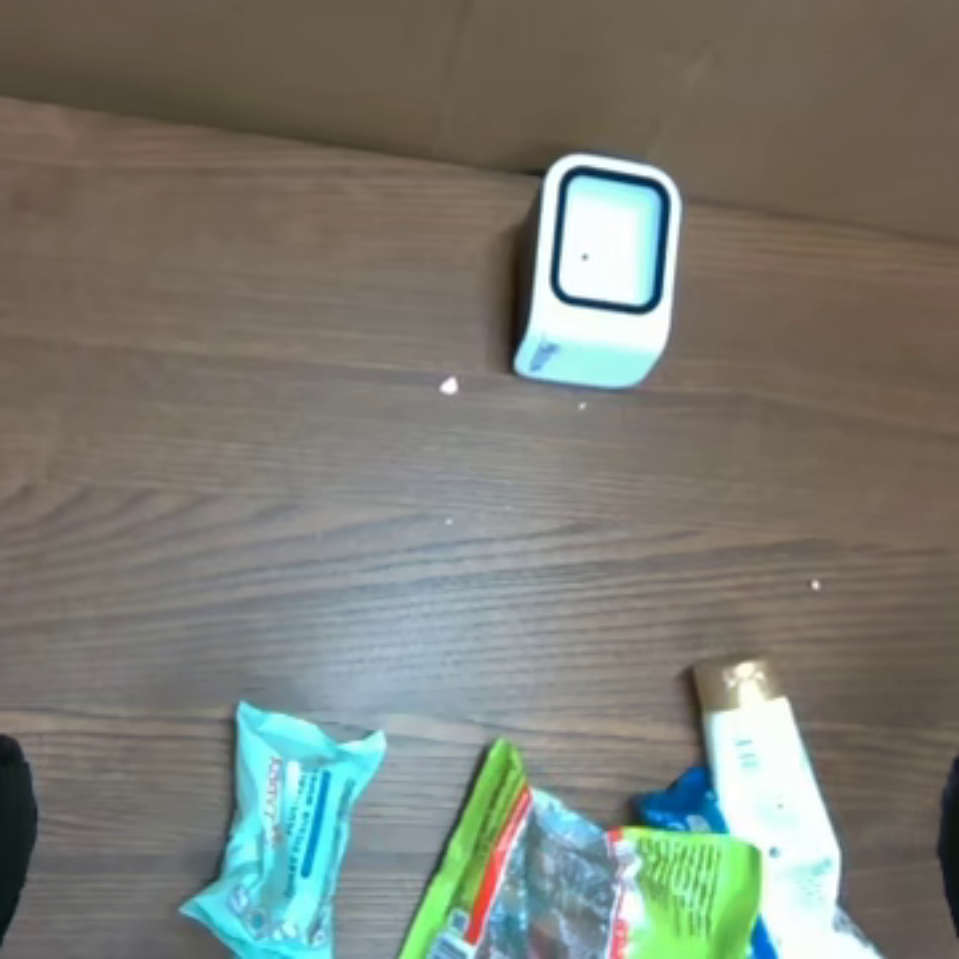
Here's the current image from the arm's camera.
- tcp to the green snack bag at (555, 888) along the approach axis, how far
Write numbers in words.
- two hundred thirty-six millimetres
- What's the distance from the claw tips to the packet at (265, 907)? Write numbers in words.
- three hundred seventy-four millimetres
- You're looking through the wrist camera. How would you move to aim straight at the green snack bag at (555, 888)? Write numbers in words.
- right: forty millimetres, then down: three hundred eleven millimetres
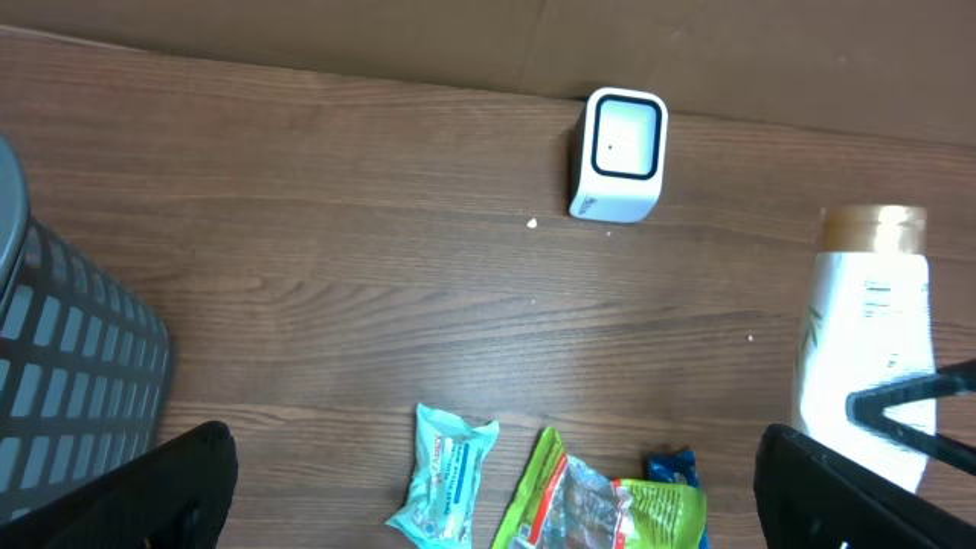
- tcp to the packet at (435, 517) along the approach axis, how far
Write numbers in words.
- two hundred fifteen millimetres
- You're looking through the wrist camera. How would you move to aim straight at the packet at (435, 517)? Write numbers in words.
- left: forty-six millimetres, then down: two hundred ninety-seven millimetres
